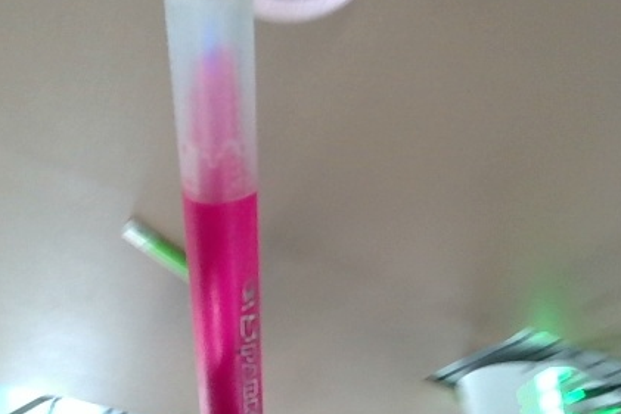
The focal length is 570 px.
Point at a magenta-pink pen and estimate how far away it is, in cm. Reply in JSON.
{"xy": [210, 28], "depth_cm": 9.5}
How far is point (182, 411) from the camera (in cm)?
112.0
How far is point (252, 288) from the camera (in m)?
0.120
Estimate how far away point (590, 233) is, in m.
0.505
